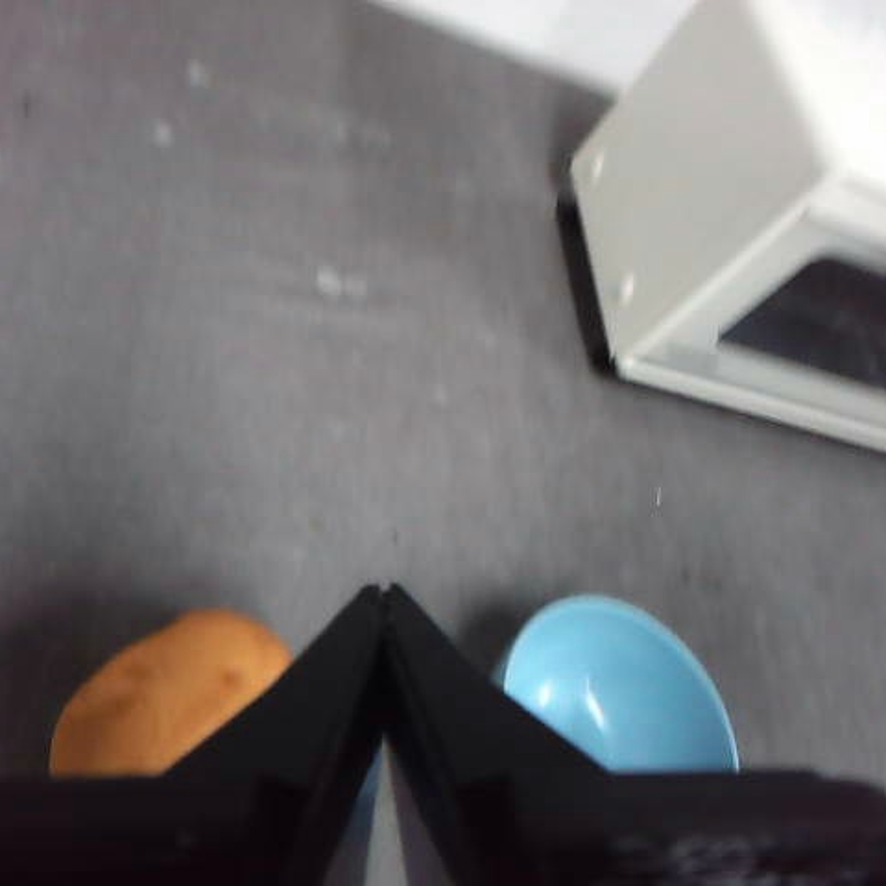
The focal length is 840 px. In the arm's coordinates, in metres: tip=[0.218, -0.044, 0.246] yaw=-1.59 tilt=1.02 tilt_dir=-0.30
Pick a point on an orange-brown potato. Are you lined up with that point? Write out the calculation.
Orange-brown potato: pixel (172, 687)
Going straight down, the gripper lands at: (116, 876)
Gap right in the image ≈ 0.000 m
Gap up in the image ≈ 0.051 m
Image right, in the arm's axes = (cos(yaw), sin(yaw)) = (cos(-1.59), sin(-1.59)) = (-0.019, -1.000)
Image up, in the arm's axes = (-sin(yaw), cos(yaw)) = (1.000, -0.019)
Move = gap right · image right + gap up · image up = 0.000 · (-0.019, -1.000) + 0.051 · (1.000, -0.019) = (0.051, -0.001) m
New position = tip + move = (0.218, -0.044) + (0.051, -0.001) = (0.269, -0.045) m
Distance to move = √(0.051² + (-0.001)²) = 0.051 m
Lined up (within 0.02 m)? 0.051 ≥ 0.02, so no
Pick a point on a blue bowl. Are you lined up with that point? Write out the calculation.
Blue bowl: pixel (598, 669)
Going straight down, the gripper lands at: (116, 876)
Gap right in the image ≈ 0.214 m
Gap up in the image ≈ 0.100 m
Image right, in the arm's axes = (cos(yaw), sin(yaw)) = (cos(-1.59), sin(-1.59)) = (-0.019, -1.000)
Image up, in the arm's axes = (-sin(yaw), cos(yaw)) = (1.000, -0.019)
Move = gap right · image right + gap up · image up = 0.214 · (-0.019, -1.000) + 0.100 · (1.000, -0.019) = (0.096, -0.216) m
New position = tip + move = (0.218, -0.044) + (0.096, -0.216) = (0.314, -0.260) m
Distance to move = √(0.096² + (-0.216)²) = 0.236 m
Lined up (within 0.02 m)? 0.236 ≥ 0.02, so no
